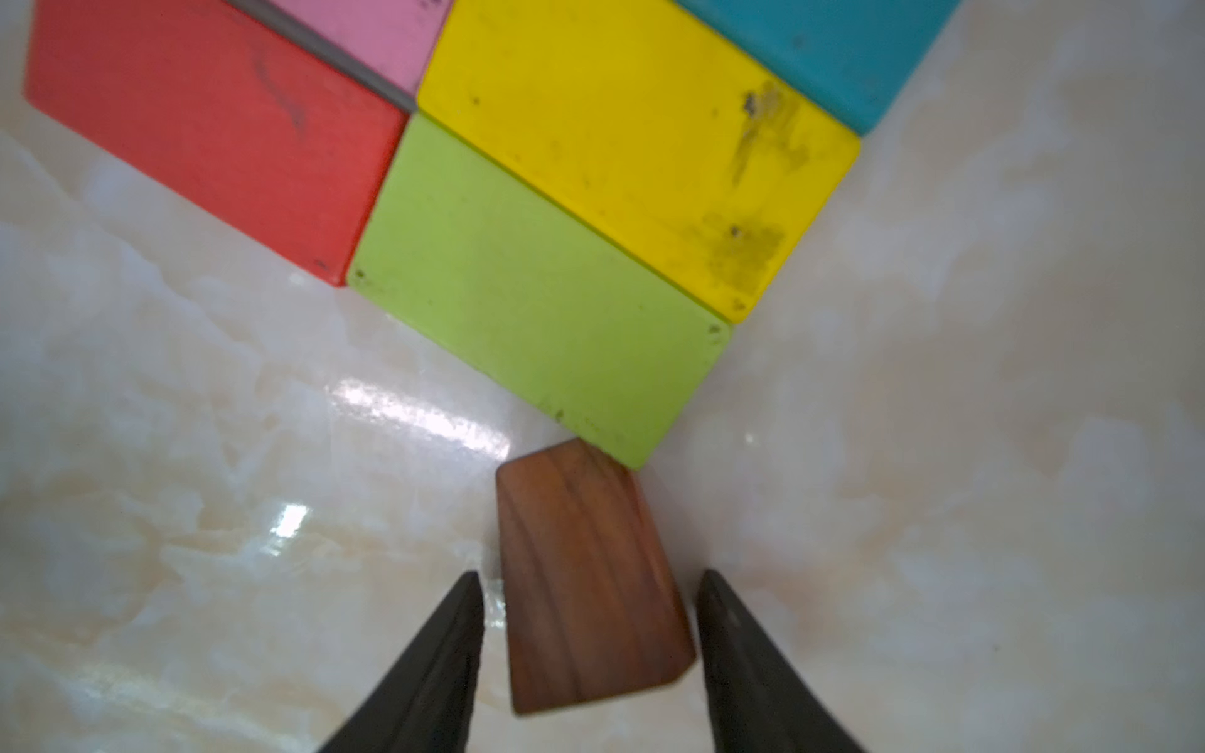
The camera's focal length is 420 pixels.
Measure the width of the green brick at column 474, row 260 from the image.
2.9 cm.
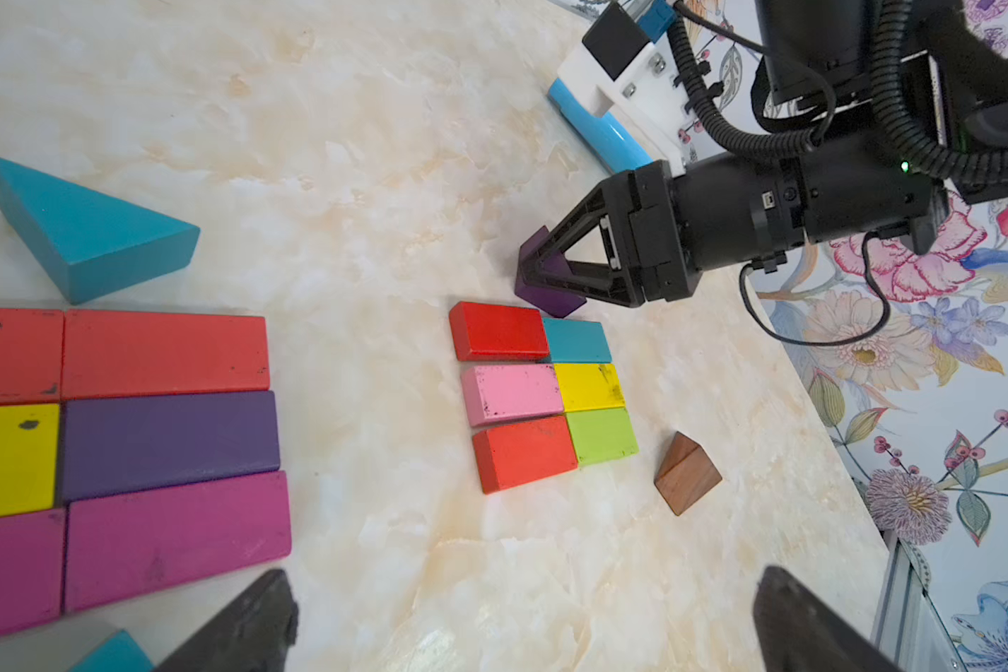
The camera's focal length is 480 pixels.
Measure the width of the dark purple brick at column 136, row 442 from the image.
2.9 cm.
